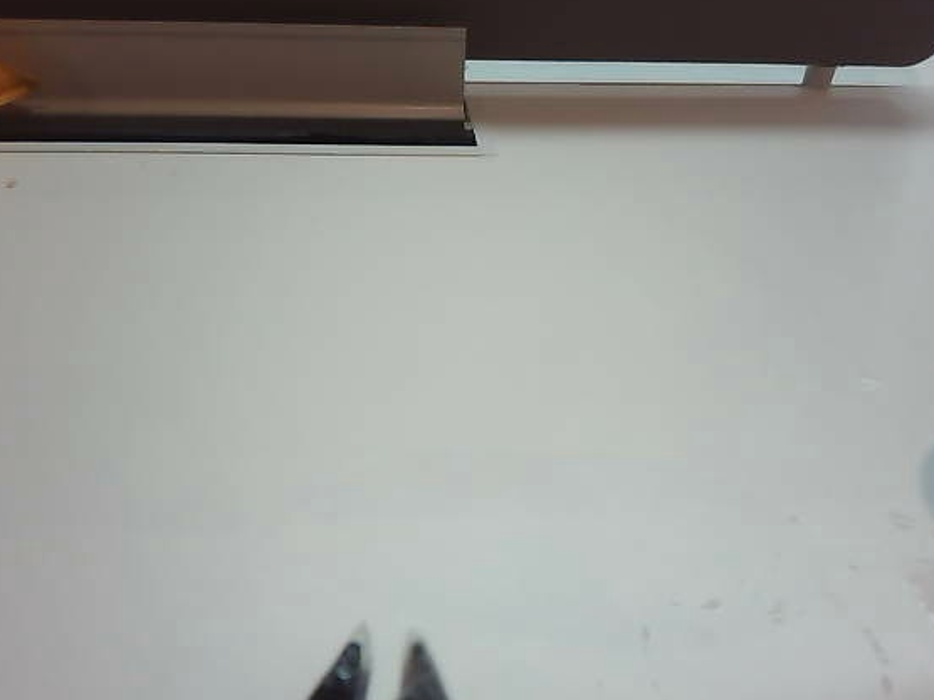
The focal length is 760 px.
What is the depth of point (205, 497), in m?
0.27
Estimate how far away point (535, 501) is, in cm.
27.3
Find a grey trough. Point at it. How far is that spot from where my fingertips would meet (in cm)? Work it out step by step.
Where the fingertips would meet: at (384, 671), depth ≈ 9.5 cm
Grey trough: at (225, 69), depth ≈ 58.6 cm
Forward = object depth - fingertip depth = 58.6 - 9.5 = 49.1 cm
Right of the fingertips ≈ -16.9 cm
Down from the fingertips ≈ -26.5 cm
Distance = sqrt(forward^2 + right^2 + down^2) = sqrt(49.1^2 + (-16.9)^2 + (-26.5)^2) = 58.3 cm
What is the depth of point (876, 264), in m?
0.42
